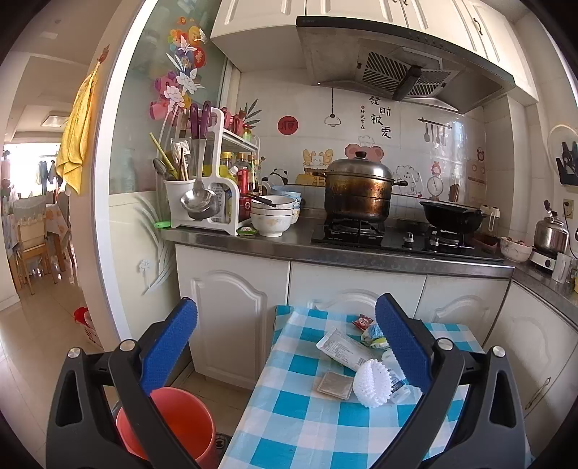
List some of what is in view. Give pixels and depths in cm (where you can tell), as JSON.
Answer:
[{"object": "white packet", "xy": [341, 349], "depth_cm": 41.8}, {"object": "orange bucket", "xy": [170, 422]}, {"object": "sachet", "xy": [335, 384], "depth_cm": 34.9}, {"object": "foam net", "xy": [372, 382]}]

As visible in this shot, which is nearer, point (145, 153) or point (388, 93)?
point (145, 153)

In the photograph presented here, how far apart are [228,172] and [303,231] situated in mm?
304

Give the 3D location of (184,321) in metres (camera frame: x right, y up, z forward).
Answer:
(-0.050, -0.042, 0.095)

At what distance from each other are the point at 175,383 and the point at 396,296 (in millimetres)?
1014

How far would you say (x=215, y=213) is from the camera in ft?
2.102

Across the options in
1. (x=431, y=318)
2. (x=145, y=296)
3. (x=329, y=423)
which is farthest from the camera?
(x=145, y=296)

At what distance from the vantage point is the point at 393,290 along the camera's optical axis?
22.81 inches

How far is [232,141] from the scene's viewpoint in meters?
0.704

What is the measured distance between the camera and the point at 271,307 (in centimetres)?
66.6

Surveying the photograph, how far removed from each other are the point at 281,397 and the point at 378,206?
0.635 m

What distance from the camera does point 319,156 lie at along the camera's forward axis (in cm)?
104.0

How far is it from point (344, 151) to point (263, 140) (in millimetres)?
418

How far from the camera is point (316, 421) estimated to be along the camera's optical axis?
0.878 ft

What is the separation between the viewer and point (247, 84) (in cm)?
102.3

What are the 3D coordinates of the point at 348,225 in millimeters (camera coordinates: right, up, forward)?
(233, 37, 800)

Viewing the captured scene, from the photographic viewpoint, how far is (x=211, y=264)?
2.225 ft

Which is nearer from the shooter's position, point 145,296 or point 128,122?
point 128,122
